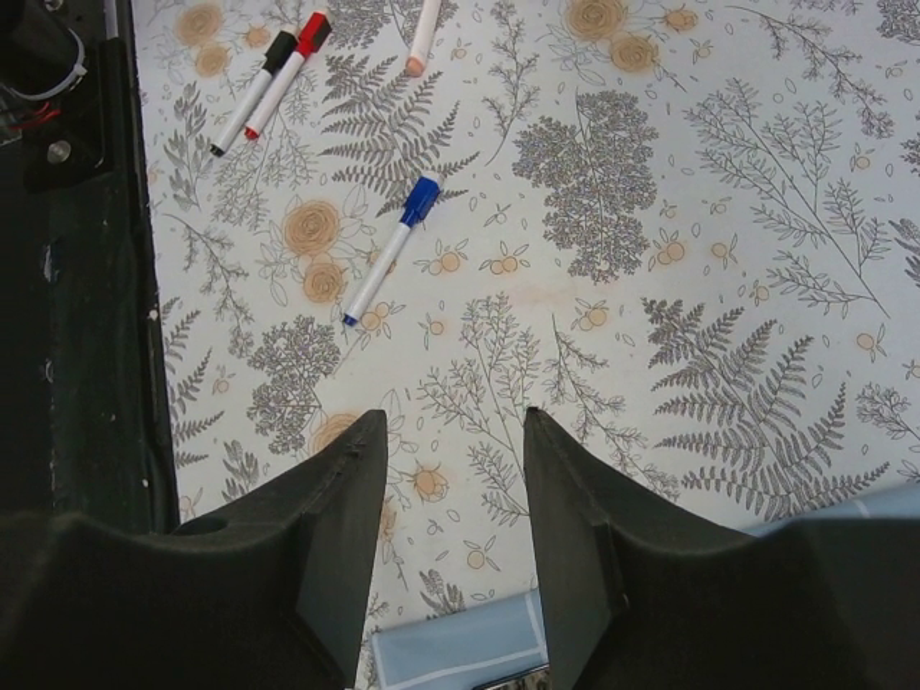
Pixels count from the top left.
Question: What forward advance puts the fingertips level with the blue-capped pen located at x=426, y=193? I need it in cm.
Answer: 21.9 cm in the pointing direction.

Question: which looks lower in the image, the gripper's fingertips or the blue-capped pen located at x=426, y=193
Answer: In the image, the gripper's fingertips appear lower than the blue-capped pen located at x=426, y=193.

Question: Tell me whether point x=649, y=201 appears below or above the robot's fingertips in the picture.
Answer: In the picture, point x=649, y=201 is above the robot's fingertips.

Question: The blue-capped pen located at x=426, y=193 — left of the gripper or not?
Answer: yes

